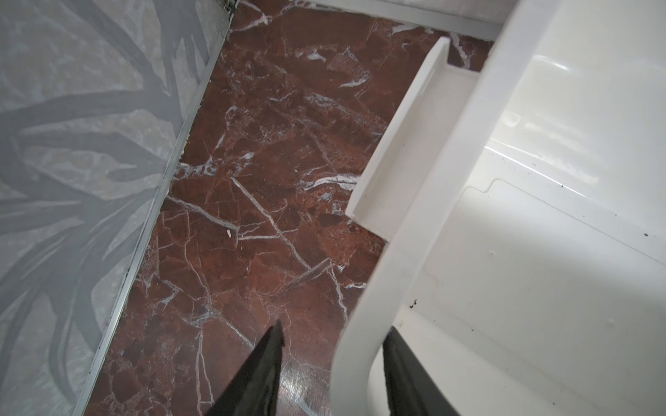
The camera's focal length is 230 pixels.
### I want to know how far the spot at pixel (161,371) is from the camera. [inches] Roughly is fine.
11 inches.

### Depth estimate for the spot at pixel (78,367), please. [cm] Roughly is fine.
32 centimetres.

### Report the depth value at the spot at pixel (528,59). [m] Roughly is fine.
0.09 metres.

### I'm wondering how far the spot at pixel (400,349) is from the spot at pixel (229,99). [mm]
320 millimetres.

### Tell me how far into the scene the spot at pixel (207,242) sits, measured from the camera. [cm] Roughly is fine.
28 centimetres.

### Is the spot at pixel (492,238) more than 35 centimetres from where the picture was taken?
No.

